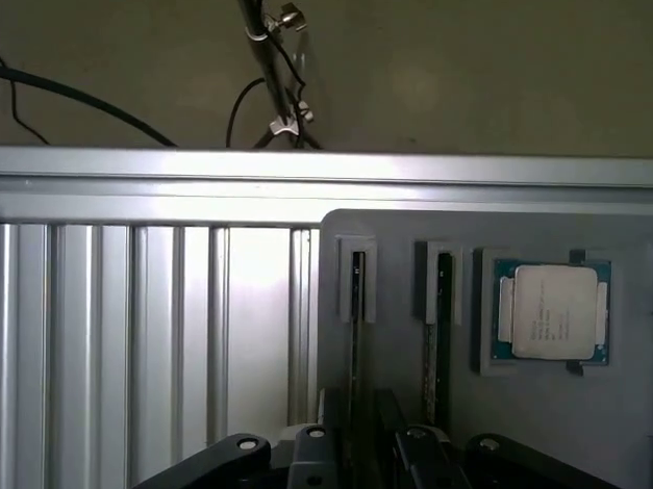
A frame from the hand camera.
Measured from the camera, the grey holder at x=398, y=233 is 19.2 cm away.
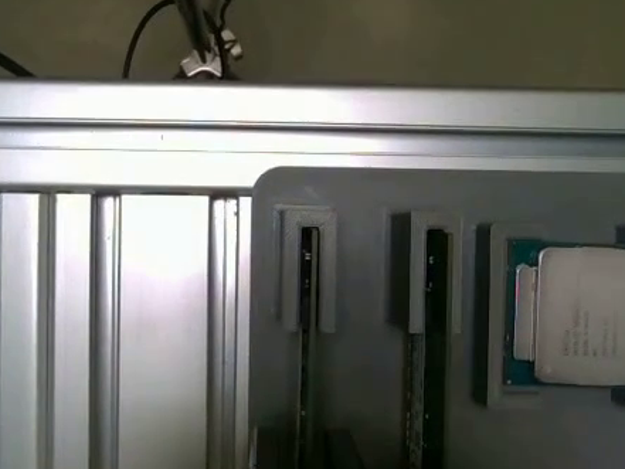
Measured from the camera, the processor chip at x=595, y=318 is 17.7 cm away.
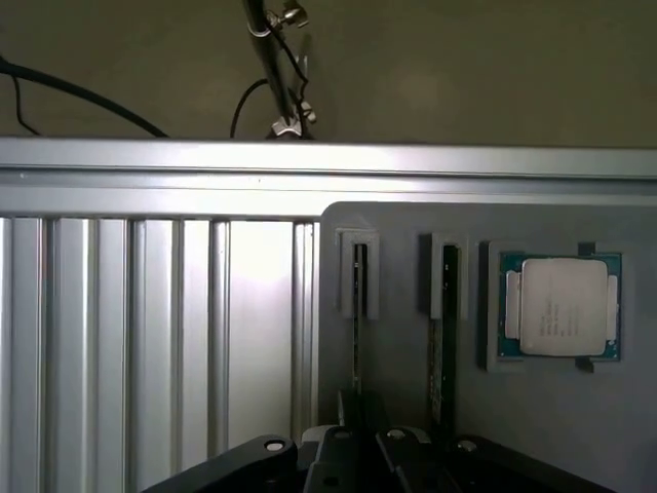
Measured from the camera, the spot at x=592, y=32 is 106.6 cm away.
